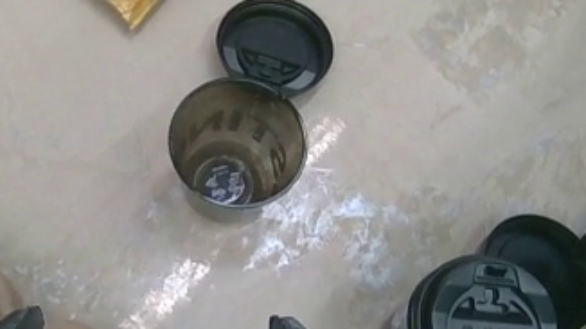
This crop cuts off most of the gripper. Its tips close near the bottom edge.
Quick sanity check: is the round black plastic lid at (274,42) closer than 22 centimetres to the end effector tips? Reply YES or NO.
NO
